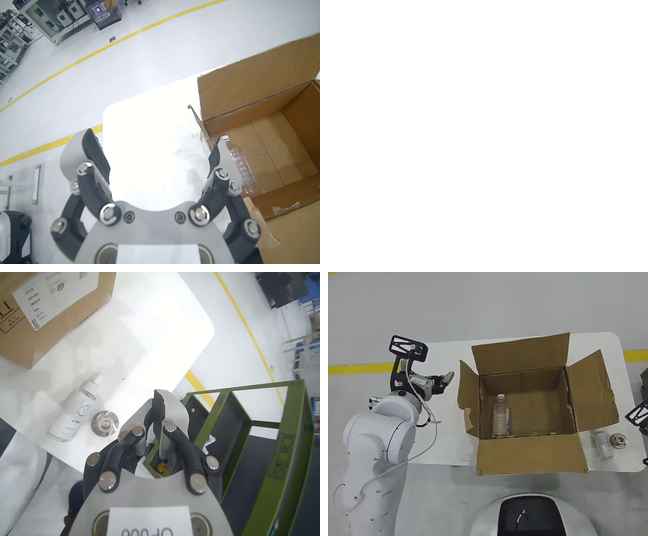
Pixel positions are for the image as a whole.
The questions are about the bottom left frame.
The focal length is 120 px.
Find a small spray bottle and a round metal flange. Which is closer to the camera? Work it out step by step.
Small spray bottle: pixel (74, 412), depth ≈ 21.2 cm
Round metal flange: pixel (105, 423), depth ≈ 25.3 cm
Comparison: 21.2 < 25.3
Closer: small spray bottle
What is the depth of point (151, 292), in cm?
32.5
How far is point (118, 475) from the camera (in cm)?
6.0
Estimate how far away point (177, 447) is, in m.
0.079
